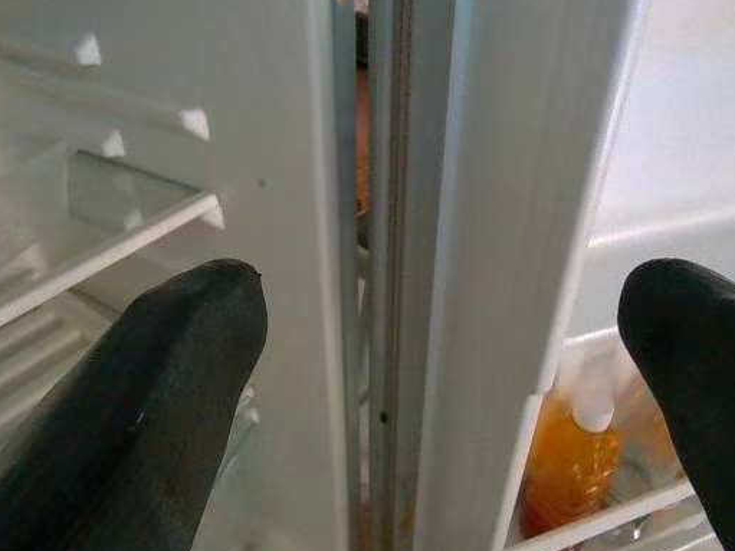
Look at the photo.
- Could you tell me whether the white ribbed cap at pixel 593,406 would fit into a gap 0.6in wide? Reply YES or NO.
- NO.
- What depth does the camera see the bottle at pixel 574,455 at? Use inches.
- ~17.8in.
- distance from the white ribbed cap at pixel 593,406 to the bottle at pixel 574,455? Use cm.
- ~4.4cm.
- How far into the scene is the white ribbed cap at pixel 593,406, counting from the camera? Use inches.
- ~17.4in.
